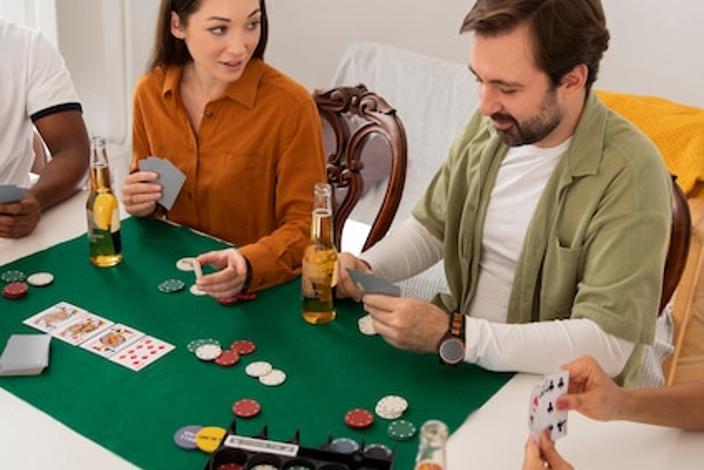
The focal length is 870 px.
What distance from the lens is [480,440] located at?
1.28 metres

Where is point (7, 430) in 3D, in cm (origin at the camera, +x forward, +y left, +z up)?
(129, 49, -28)

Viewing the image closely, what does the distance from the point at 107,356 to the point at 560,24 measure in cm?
96

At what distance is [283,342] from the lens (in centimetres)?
151

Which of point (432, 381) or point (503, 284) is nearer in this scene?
point (432, 381)

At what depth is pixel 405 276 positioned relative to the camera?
6.12 ft

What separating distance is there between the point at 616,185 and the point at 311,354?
0.61m

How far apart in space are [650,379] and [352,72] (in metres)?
1.48

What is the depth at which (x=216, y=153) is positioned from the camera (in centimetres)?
196

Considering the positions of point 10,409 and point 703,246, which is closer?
point 10,409

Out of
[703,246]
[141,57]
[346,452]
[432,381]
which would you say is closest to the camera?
[346,452]

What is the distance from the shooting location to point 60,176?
2.04m

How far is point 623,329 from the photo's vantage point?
1.46 m

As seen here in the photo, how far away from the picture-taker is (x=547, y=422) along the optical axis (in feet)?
3.86

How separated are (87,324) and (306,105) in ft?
2.33

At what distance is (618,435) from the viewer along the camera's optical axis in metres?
1.31

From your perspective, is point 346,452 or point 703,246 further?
point 703,246

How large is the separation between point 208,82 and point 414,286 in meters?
0.96

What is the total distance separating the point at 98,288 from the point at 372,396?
61 centimetres

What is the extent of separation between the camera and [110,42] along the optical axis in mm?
4128

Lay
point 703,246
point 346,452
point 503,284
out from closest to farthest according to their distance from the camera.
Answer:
1. point 346,452
2. point 503,284
3. point 703,246

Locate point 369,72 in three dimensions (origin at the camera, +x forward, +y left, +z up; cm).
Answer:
(299, -6, 56)

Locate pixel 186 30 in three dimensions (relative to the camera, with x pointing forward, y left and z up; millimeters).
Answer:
(1896, 357, 442)
